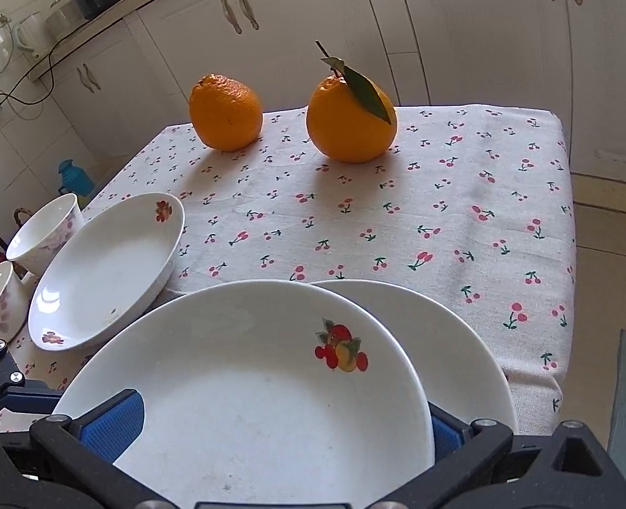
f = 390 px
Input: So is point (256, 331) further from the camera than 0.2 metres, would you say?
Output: No
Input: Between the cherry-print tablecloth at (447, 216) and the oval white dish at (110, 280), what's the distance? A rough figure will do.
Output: 0.31 metres
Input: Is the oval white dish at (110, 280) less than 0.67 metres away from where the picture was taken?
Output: Yes
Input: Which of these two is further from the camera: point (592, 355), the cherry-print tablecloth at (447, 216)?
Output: Point (592, 355)
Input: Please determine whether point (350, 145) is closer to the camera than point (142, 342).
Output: No
